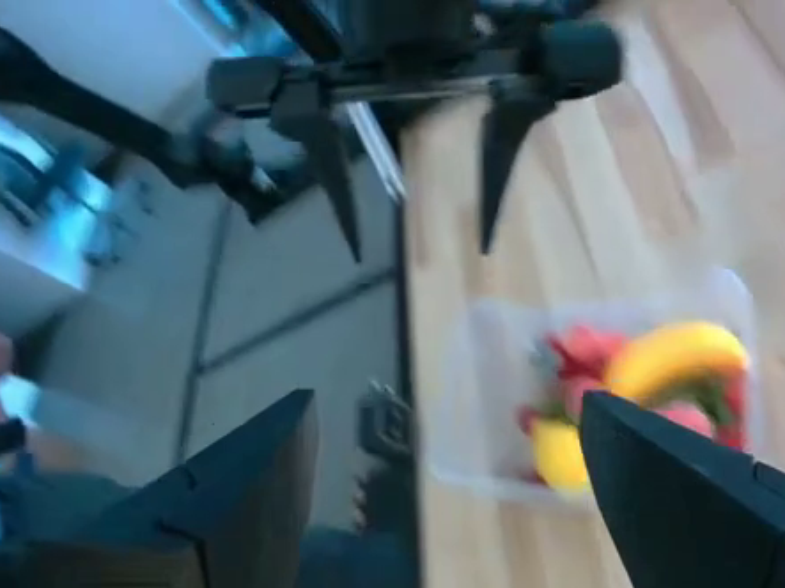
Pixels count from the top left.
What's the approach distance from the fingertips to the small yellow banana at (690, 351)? 9.4 inches.
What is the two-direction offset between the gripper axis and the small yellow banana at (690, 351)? 6.5 inches to the right / 3.7 inches down.
